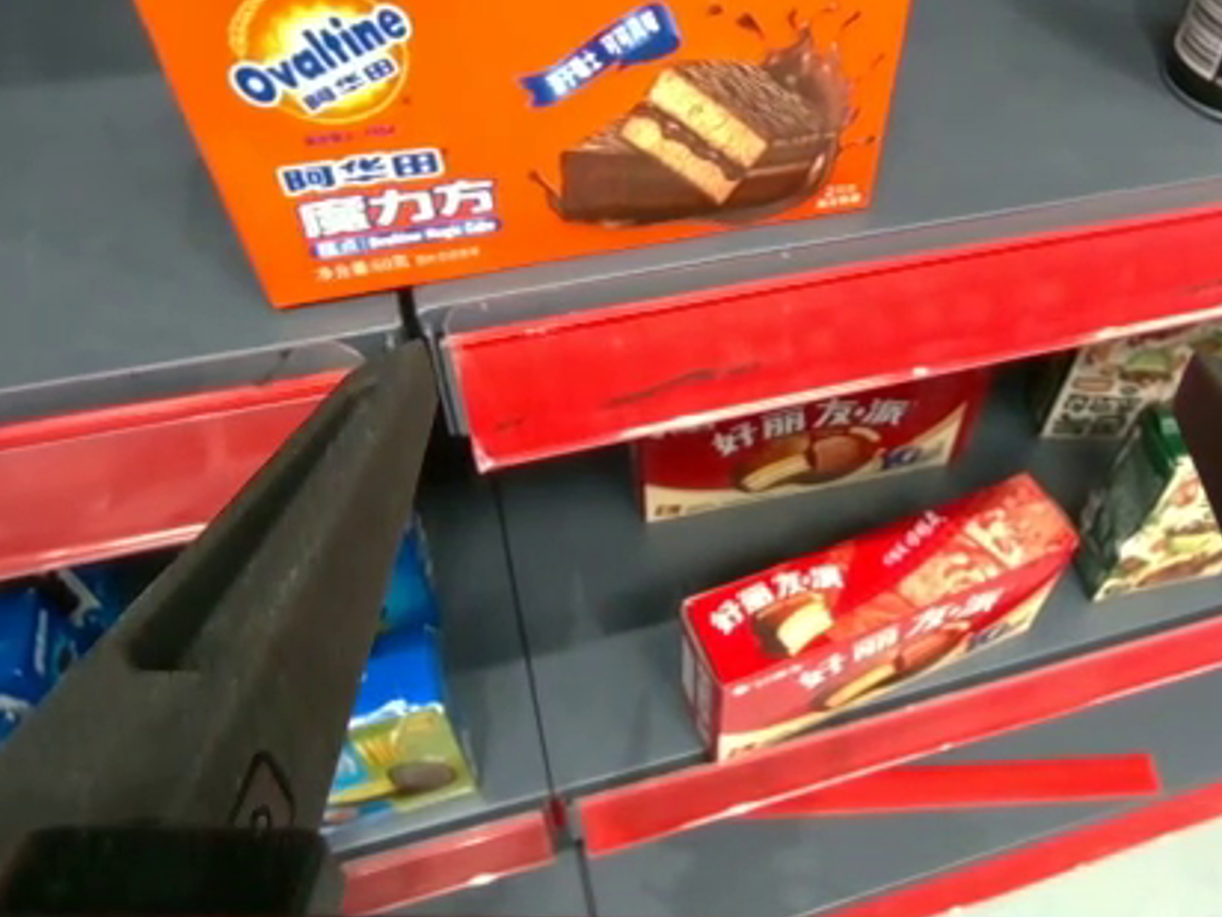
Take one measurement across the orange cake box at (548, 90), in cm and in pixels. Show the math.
True span ≈ 18.0 cm
Endpoints: (173, 90), (891, 90)
Span in pixels = 891 - 173 = 718 px
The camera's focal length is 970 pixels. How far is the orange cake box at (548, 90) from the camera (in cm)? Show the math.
Distance from the camera = focal length · true span / span in pixels = 970 · 18.0 / 718 = 24.3 cm
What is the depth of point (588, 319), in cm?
27.9
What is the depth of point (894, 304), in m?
0.309
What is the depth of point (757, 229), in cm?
29.8
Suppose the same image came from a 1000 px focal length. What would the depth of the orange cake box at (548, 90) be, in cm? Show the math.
Distance from the camera = focal length · true span / span in pixels = 1000 · 18.0 / 718 = 25.1 cm
